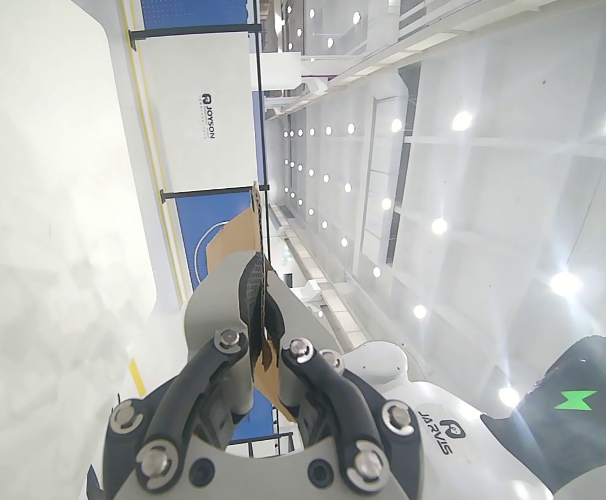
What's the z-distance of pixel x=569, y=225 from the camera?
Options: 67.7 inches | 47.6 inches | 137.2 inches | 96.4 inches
137.2 inches
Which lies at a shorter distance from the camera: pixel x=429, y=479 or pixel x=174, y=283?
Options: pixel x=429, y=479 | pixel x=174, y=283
pixel x=429, y=479
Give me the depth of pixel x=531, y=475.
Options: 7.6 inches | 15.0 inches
15.0 inches
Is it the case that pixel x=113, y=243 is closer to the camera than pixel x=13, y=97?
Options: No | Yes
No
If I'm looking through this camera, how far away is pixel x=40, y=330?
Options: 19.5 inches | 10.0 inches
10.0 inches
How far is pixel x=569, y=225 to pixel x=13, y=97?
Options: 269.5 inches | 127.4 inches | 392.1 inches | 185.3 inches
185.3 inches
